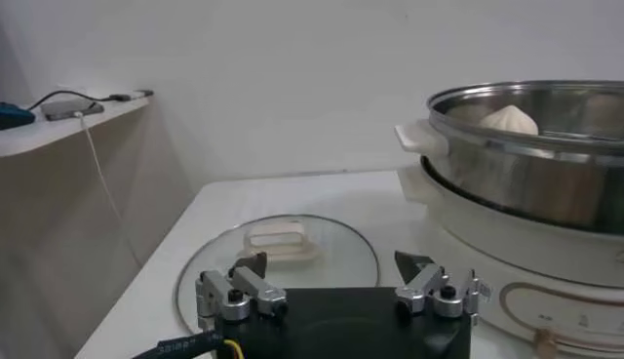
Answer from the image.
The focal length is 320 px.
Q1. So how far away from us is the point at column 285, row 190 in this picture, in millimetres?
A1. 693mm

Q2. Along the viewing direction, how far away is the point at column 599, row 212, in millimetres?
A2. 240mm

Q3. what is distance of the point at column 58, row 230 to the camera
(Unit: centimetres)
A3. 85.1cm

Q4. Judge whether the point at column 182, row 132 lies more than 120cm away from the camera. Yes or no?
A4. no

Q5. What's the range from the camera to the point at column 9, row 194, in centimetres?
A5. 81.0cm

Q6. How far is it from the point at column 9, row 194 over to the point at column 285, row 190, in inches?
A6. 28.6in

